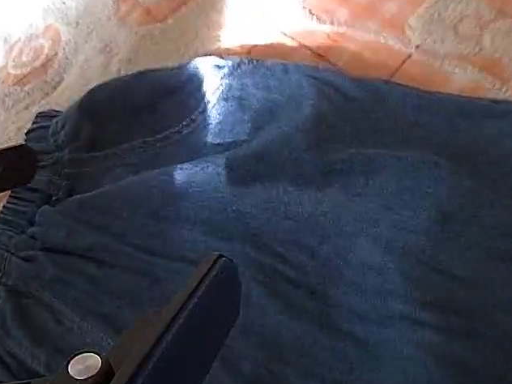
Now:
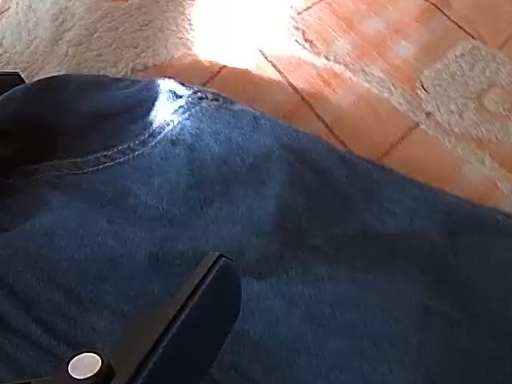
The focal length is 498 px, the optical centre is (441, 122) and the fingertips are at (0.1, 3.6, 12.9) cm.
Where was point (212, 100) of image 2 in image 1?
[248, 63]
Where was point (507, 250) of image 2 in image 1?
[494, 127]
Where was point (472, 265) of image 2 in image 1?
[468, 136]
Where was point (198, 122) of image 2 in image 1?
[241, 80]
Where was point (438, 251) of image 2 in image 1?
[441, 134]
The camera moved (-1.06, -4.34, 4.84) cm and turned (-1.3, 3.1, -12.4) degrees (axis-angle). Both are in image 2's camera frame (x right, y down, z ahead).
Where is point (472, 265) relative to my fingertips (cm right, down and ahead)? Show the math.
In image 1: (468, 136)
Lens distortion: small
Corrected for the turn = (468, 136) rotated by (1.3, -3.1, 12.4) degrees = (439, 127)
Shift in y = 127 - 265 = -138 px
Pixels from centre = 127 - 122 = 5 px
Depth = (focal length × move down - pixels from centre × move ahead) / shift = (498 × (-4.34) - 5 × 4.84) / (-138) = (-2161.32 - 24.2) / (-138) = -2185.52 / (-138) = 15.8 cm
Right of the camera ≈ 1.0 cm
Down from the camera ≈ 4.7 cm
From the fingertips = (right, down, depth) - fingertips = (1.0, 4.7, 15.8) - (0.1, 3.6, 12.9) = (0.9, 1.1, 2.9) cm
Would the fingertips close on that exact spot? no
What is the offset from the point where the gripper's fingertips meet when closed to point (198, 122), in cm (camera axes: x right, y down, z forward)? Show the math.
In image 1: (241, 80)
Lens distortion: too large to triangulate
Depth ≈ 15.2 cm
Right of the camera ≈ -8.1 cm
Down from the camera ≈ 0.0 cm
From the fingertips = (right, down, depth) - fingertips = (-8.1, 0.0, 15.2) - (0.1, 3.6, 12.9) = (-8.2, -3.6, 2.3) cm
Would the fingertips close on that exact spot? no
